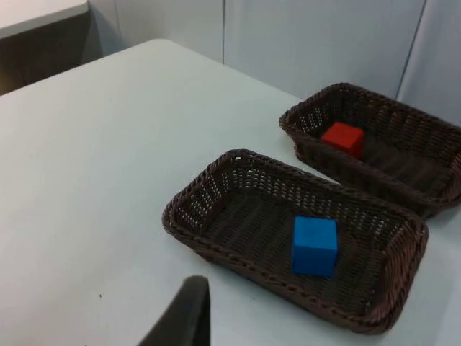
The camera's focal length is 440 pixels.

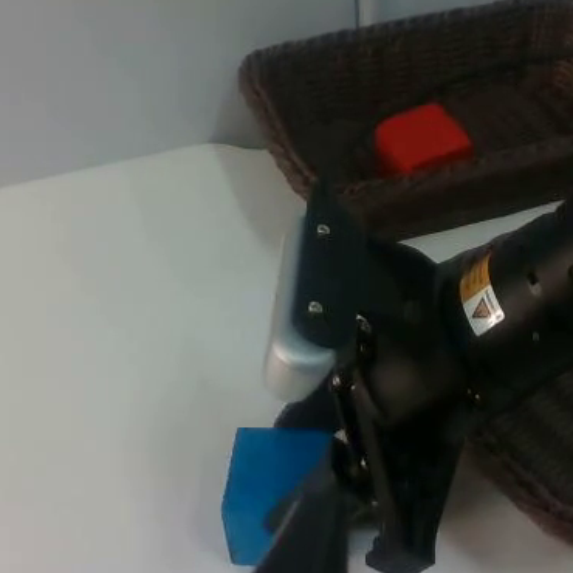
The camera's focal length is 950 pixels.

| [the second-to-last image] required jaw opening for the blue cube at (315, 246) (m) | 0.051 |
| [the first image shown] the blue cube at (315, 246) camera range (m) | 0.508 |
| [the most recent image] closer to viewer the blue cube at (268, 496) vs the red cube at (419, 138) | blue cube |
